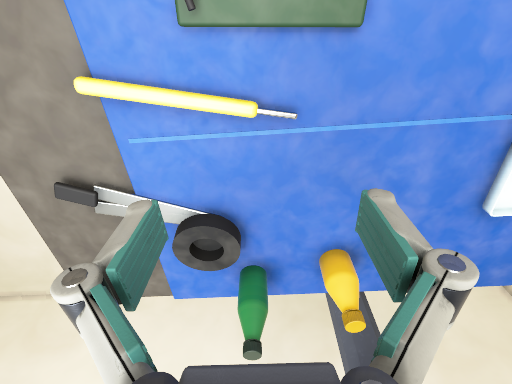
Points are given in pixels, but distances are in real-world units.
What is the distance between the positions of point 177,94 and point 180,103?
1.1cm

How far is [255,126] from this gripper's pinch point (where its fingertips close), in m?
0.246

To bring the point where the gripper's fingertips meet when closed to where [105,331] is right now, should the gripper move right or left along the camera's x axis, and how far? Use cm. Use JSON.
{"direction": "left", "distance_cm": 4.3}

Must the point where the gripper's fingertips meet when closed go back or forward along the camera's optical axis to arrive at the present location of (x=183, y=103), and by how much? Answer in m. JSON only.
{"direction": "forward", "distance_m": 0.192}

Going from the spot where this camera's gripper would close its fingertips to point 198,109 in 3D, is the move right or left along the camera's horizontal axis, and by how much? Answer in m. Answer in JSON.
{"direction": "left", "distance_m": 0.072}

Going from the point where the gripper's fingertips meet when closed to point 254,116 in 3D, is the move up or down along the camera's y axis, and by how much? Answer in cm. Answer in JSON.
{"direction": "up", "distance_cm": 10.5}

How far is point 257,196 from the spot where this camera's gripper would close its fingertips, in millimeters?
287

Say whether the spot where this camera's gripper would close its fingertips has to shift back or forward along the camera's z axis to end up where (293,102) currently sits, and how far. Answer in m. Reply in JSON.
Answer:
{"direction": "forward", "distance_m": 0.209}

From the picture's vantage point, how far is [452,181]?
1.338 feet

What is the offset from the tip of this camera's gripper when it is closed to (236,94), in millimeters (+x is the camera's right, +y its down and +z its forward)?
(-26, -132, 204)

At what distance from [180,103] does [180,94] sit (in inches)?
0.40

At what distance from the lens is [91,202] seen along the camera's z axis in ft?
1.346

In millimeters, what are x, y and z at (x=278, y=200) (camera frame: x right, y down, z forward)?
(35, 13, 427)

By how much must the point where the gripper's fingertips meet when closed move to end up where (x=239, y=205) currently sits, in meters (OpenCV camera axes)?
(-0.028, 0.011, 0.297)

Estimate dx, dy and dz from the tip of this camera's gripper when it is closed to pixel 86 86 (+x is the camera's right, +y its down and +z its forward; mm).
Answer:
(-199, -134, 181)

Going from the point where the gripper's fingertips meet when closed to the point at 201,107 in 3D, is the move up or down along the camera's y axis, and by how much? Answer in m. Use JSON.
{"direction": "up", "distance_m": 0.114}

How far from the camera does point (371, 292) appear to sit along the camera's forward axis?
159.2 cm

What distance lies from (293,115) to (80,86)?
254 millimetres

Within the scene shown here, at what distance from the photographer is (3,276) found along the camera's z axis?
5.394 ft

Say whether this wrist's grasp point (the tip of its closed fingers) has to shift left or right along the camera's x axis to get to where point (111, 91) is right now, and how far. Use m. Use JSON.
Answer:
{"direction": "left", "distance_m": 0.172}
